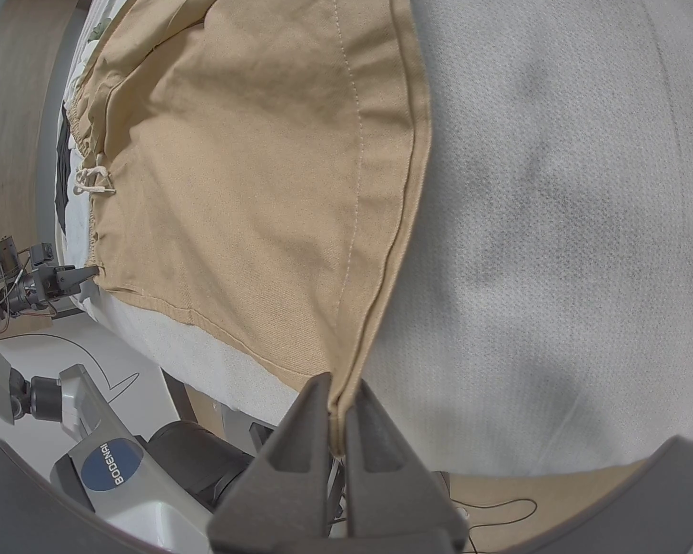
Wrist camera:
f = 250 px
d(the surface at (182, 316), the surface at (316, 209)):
15.8 centimetres
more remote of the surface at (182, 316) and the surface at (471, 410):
the surface at (182, 316)
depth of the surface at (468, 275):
8.9 centimetres
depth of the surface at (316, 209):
10.3 centimetres
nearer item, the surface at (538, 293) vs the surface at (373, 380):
the surface at (538, 293)
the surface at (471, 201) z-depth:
8.1 centimetres
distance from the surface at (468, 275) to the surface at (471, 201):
2.7 centimetres
